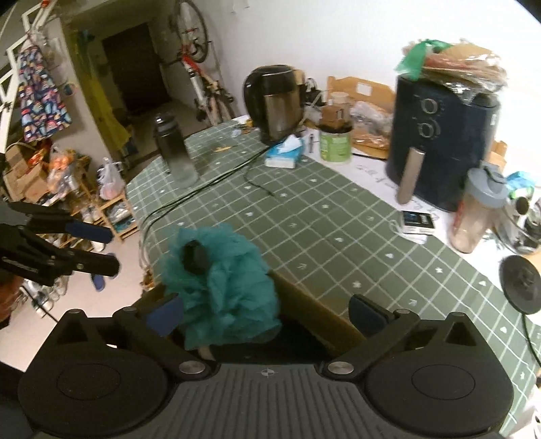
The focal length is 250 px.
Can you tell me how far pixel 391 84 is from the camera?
0.727 meters

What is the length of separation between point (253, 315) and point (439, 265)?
38.5 cm

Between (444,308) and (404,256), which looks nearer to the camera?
(444,308)

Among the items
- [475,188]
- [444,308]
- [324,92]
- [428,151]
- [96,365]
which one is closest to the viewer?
[96,365]

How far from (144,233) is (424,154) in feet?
2.177

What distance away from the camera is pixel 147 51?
3.117 metres

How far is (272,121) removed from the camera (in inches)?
28.30

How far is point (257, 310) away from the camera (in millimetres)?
203

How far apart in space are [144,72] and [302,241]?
4.477 meters

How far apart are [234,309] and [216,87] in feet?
6.424

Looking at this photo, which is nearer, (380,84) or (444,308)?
(444,308)

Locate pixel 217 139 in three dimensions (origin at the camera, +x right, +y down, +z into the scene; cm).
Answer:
(-18.4, -34.9, 88.2)

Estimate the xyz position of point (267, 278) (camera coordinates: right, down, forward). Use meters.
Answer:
(0.000, 0.039, 0.217)

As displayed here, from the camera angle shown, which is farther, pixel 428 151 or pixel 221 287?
pixel 428 151

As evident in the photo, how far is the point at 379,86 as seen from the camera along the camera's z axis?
0.776m

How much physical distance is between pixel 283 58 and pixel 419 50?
1.098 metres

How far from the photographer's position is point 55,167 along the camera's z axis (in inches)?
44.62

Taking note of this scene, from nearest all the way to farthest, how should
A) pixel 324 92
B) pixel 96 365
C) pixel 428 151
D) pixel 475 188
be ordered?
pixel 96 365, pixel 475 188, pixel 428 151, pixel 324 92

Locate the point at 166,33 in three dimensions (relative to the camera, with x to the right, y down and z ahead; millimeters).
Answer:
(-1406, -2785, 2491)

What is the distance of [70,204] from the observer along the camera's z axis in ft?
4.416

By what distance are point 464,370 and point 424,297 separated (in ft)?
1.253

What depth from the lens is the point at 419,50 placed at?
0.276m

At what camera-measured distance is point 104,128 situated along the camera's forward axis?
73.98 inches
